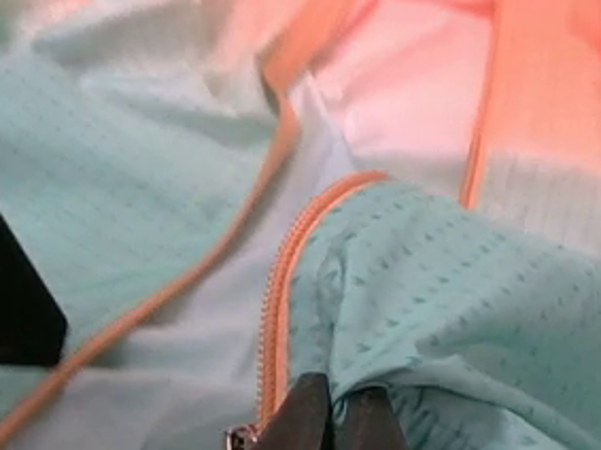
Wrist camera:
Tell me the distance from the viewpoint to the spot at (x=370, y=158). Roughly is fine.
0.41 meters.
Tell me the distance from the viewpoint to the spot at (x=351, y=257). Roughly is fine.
0.16 meters.
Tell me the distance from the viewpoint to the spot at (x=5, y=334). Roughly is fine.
0.19 meters.
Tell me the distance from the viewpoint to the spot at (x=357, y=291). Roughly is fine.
0.16 meters.
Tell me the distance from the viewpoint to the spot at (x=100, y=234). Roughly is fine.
0.38 meters.
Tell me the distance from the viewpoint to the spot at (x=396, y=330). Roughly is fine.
0.15 meters.
